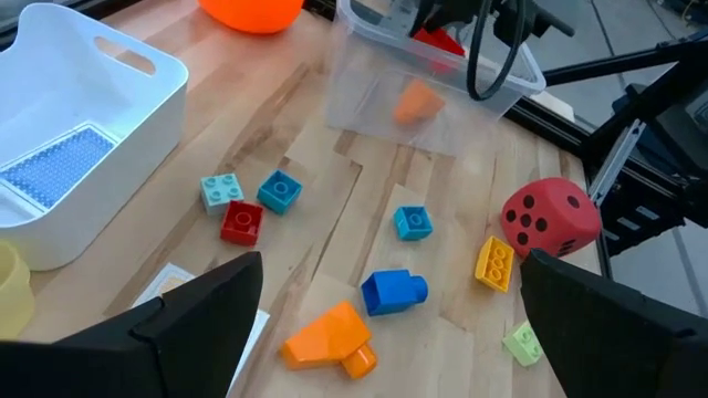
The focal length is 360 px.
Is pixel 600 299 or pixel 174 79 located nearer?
pixel 600 299

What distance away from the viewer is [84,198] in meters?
0.242

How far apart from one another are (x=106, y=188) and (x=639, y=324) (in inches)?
12.34

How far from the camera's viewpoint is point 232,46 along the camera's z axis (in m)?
0.482

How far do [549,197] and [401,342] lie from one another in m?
0.240

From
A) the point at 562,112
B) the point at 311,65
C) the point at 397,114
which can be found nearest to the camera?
the point at 397,114

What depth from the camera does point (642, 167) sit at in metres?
0.679

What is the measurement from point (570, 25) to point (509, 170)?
62.1 cm

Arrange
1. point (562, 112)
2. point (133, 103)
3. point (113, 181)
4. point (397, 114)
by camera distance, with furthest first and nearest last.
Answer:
point (562, 112) > point (397, 114) > point (133, 103) > point (113, 181)

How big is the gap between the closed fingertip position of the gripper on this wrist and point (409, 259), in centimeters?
28.8

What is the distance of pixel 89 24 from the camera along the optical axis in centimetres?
30.9

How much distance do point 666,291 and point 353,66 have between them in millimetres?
2566

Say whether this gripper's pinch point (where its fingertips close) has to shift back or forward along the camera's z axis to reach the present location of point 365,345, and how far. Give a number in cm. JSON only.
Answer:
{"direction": "forward", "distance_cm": 18.3}

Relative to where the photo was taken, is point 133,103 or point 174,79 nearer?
point 174,79

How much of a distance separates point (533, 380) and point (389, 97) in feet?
1.131

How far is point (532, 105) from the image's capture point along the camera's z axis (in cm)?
66.4

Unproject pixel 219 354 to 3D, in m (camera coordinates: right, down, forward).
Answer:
(-0.031, 0.034, 0.080)

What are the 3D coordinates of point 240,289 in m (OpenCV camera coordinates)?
(-0.029, 0.022, 0.090)

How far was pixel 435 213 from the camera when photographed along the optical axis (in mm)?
442

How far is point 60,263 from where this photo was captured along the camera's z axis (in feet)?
0.853

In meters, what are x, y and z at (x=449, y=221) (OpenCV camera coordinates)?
(0.115, 0.023, 0.444)

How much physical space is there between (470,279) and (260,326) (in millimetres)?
237

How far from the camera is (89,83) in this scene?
347 millimetres

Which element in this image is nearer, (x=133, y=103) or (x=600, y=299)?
(x=600, y=299)

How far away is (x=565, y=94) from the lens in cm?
271.1

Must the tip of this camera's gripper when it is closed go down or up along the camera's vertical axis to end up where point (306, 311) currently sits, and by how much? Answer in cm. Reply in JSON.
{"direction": "down", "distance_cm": 7.7}

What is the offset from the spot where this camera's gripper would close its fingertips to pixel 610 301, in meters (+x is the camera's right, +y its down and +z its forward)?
(0.041, 0.001, -0.038)
